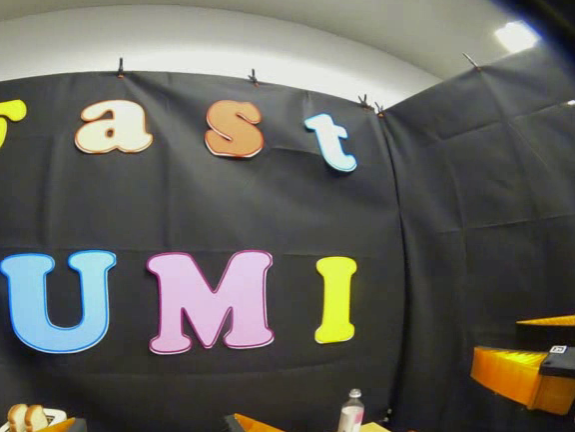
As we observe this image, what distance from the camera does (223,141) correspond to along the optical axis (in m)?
0.977

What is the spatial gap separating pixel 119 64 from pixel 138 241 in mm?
790

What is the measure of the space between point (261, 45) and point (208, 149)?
753mm

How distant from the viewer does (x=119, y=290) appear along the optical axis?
2.285ft

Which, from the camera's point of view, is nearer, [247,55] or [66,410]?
[66,410]

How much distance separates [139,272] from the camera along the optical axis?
0.735 meters

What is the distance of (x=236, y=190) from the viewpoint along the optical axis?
0.939m

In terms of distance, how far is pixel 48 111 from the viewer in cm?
77.7

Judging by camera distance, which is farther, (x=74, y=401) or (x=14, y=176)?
(x=14, y=176)

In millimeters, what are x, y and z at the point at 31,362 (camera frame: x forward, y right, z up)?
(522, -614, -415)

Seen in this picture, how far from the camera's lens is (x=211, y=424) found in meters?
0.679

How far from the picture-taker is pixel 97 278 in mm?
681

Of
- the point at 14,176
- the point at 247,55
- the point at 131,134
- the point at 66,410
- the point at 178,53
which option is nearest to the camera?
the point at 66,410

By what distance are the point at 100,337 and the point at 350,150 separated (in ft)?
3.623

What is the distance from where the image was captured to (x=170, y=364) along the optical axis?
0.690m

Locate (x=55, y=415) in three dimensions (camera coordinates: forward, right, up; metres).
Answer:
(0.436, -0.477, -0.512)

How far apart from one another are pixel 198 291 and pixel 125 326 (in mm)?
219

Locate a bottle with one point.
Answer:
(350, 417)
